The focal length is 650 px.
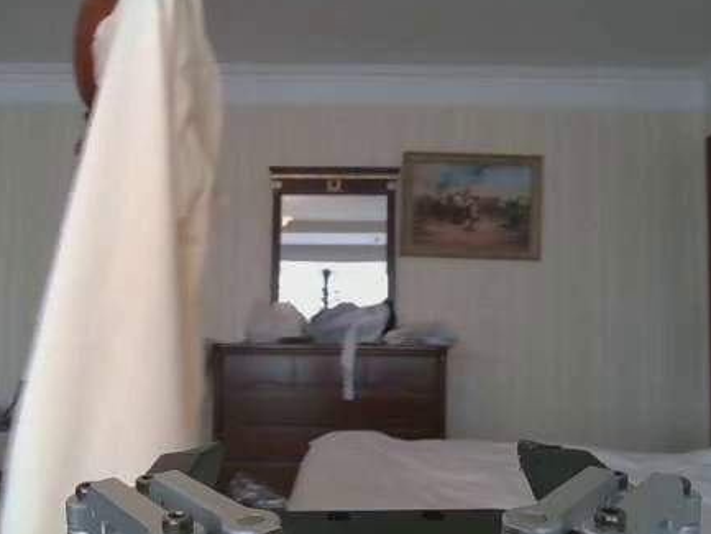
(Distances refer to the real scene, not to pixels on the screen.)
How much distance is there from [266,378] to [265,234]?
37.61 inches

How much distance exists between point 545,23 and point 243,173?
181.4 centimetres

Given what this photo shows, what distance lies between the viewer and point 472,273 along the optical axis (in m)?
3.770

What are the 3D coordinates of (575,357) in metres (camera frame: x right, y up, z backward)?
(1.260, -0.520, -3.714)

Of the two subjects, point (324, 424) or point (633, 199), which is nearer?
point (324, 424)

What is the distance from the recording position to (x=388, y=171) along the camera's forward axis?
3782mm

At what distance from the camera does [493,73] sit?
12.856 feet

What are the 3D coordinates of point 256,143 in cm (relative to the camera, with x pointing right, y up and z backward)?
(-58.1, 72.2, -385.1)

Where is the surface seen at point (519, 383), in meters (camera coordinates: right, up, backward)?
(0.938, -0.669, -3.692)

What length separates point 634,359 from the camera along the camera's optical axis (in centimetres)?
371.6

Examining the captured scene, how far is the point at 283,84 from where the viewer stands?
389.7 centimetres

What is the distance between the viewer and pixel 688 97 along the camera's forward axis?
3.917 meters

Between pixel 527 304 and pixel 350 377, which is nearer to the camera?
pixel 350 377

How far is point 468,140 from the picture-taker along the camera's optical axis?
3.870m

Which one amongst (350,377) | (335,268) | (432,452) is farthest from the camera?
(335,268)

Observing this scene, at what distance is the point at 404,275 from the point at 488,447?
2171 mm

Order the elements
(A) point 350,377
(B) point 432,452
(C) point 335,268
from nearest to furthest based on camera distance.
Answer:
(B) point 432,452
(A) point 350,377
(C) point 335,268

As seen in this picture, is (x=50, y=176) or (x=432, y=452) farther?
(x=50, y=176)

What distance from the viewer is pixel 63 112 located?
3.865 m

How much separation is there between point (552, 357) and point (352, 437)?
2353 mm

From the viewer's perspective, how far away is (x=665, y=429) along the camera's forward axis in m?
3.664

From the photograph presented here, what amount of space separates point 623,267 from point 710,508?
2894mm

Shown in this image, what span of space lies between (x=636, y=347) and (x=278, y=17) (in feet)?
8.731
